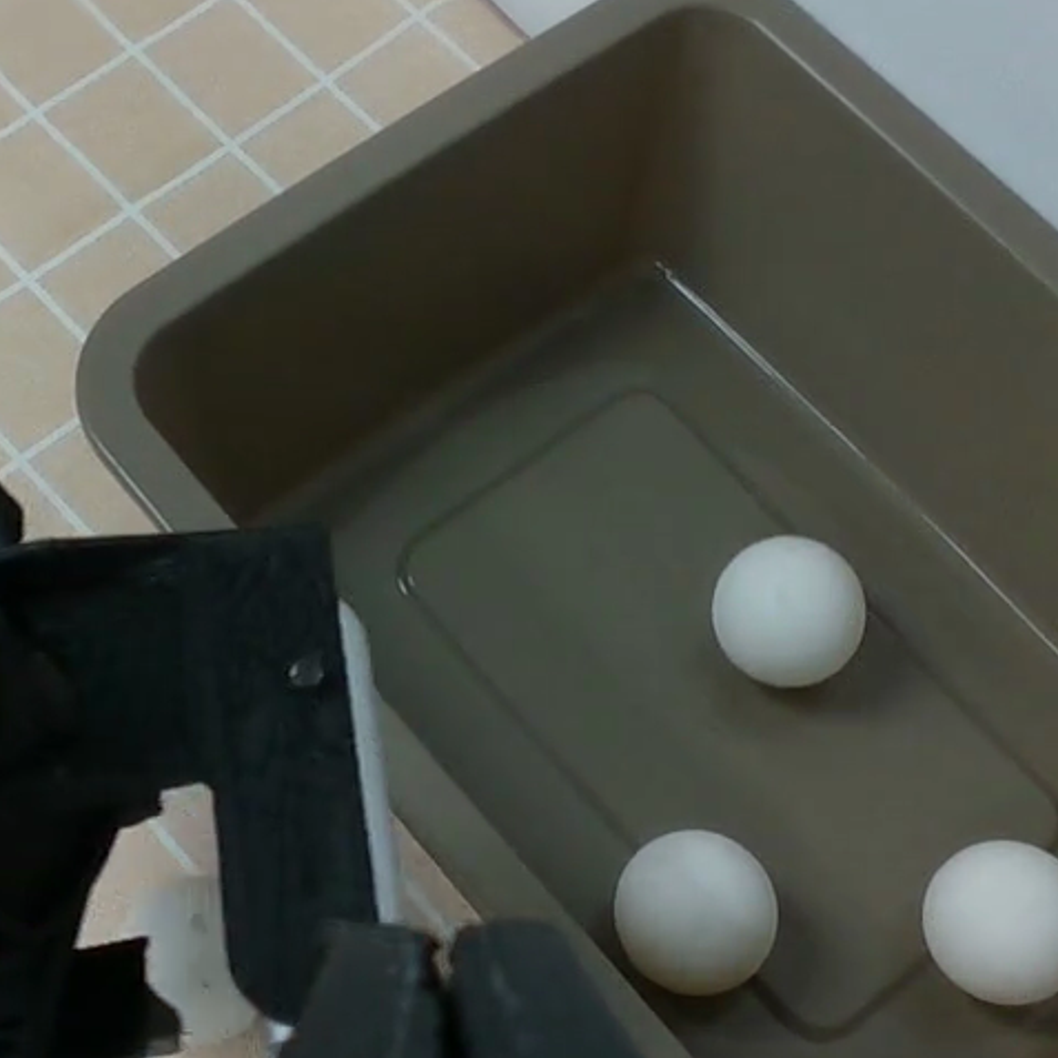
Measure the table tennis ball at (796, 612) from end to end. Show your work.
True span ≈ 4.0 cm
Opposite edges: (713, 612), (866, 612)
Span in pixels = 866 - 713 = 153 px
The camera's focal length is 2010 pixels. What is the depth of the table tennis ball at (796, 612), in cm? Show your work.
Depth = focal length · true span / span in pixels = 2010 · 4.0 / 153 = 52.5 cm
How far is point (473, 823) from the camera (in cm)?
43.4
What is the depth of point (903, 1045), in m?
0.508
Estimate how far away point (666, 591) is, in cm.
56.2
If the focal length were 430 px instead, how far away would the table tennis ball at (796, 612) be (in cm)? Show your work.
Depth = focal length · true span / span in pixels = 430 · 4.0 / 153 = 11.2 cm
